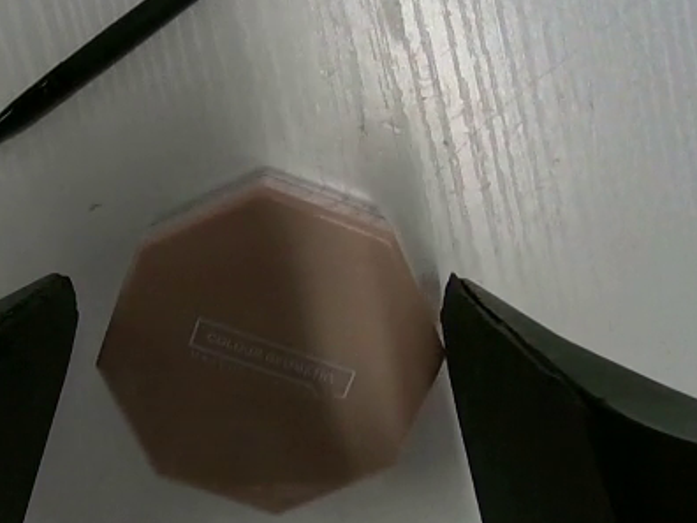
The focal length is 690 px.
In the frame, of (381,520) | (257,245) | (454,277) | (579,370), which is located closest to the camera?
(579,370)

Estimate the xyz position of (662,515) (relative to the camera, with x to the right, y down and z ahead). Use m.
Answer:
(0.030, 0.024, 0.070)

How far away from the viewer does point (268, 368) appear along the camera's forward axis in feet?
0.44

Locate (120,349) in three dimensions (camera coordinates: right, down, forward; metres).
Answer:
(-0.044, 0.017, 0.131)

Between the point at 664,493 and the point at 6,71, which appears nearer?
the point at 664,493

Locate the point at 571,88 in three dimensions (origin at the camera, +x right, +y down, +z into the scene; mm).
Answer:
(49, -38, 154)

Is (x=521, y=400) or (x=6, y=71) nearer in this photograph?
(x=521, y=400)

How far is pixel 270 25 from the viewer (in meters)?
0.14

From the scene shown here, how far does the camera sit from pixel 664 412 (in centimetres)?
8.3

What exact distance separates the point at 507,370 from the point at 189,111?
0.09 meters

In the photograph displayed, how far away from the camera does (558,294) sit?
0.17 m

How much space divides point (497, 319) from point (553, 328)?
0.168ft

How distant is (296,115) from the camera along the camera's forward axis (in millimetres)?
150

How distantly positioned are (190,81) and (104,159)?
0.03 m

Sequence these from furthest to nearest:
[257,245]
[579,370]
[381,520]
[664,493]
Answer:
[381,520] → [257,245] → [579,370] → [664,493]

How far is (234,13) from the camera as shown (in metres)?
0.14

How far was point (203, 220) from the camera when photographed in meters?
0.13

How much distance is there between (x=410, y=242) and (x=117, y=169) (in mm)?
69

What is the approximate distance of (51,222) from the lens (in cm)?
15.2

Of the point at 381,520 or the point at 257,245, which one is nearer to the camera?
the point at 257,245

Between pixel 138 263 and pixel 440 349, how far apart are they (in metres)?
0.06

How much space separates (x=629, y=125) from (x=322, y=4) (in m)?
0.07

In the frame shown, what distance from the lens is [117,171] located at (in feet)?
0.49
